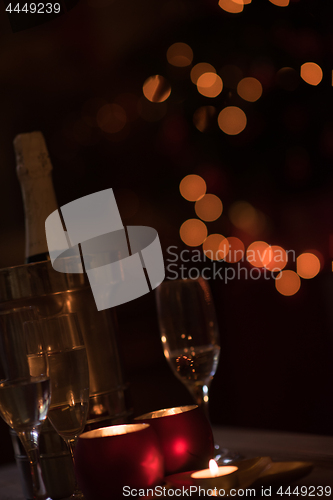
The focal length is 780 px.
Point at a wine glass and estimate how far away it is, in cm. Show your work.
Pixel: (189, 334)
Edges: (179, 280), (208, 418)
Size in the image = √((208 - 179)² + (418 - 280)²) = 141 px
Actual size ≈ 16.7 cm
Distance = focal length · actual size / size in the image = 780 · 16.7 / 141 = 92.4 cm
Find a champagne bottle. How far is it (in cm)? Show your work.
Pixel: (35, 192)
Edges: (31, 132), (39, 261)
Size in the image = √((39 - 31)² + (261 - 132)²) = 129 px
Actual size ≈ 15.4 cm
Distance = focal length · actual size / size in the image = 780 · 15.4 / 129 = 93.1 cm
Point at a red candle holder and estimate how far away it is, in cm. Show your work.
Pixel: (182, 437)
Edges: (161, 410), (205, 467)
Size in the image = √((205 - 161)² + (467 - 410)²) = 72 px
Actual size ≈ 7.1 cm
Distance = focal length · actual size / size in the image = 780 · 7.1 / 72 = 76.9 cm
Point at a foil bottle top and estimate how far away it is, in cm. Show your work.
Pixel: (32, 155)
Edges: (26, 133), (37, 176)
Size in the image = √((37 - 26)² + (176 - 133)²) = 44 px
Actual size ≈ 5.2 cm
Distance = focal length · actual size / size in the image = 780 · 5.2 / 44 = 92.2 cm
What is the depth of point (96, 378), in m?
0.85
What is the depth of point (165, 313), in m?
0.93
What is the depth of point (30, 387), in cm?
75.2
